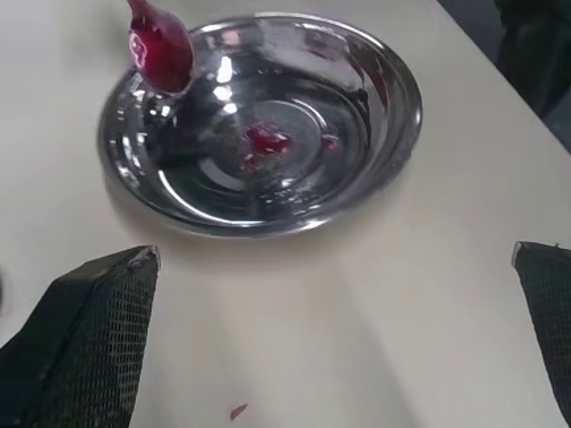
Find the depth of pixel <438, 418>. Tell me briefly.
167 mm or so.
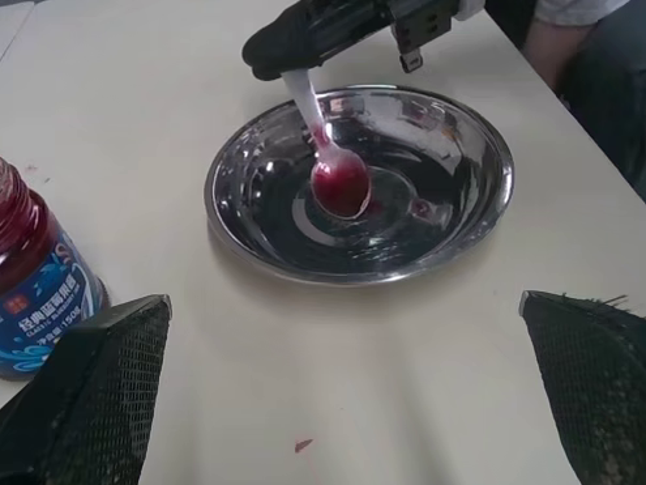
Find the depth of pixel <336, 110>. Tell me briefly.
284 mm or so.
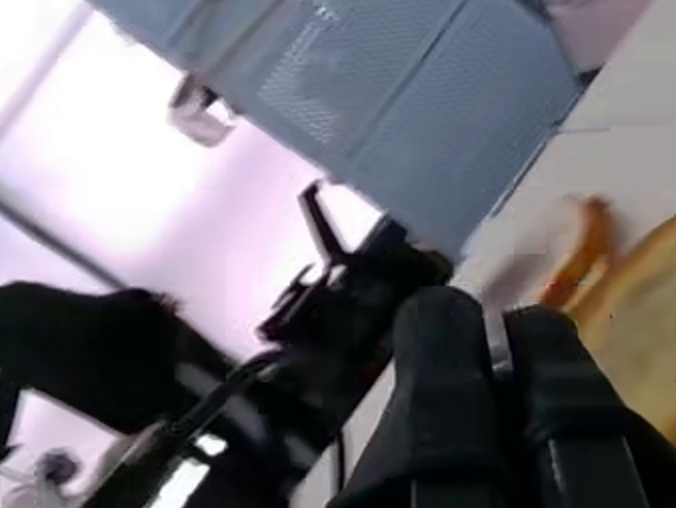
Find the depth of pixel <509, 333>. Tell me briefly.
89 mm or so.
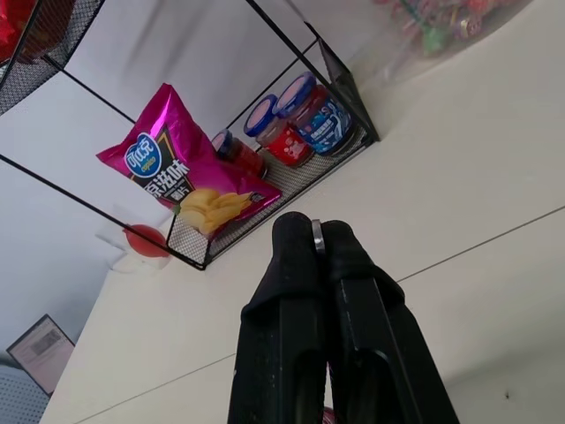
Find the depth of pixel <438, 163>. Tell me briefly.
287 mm or so.
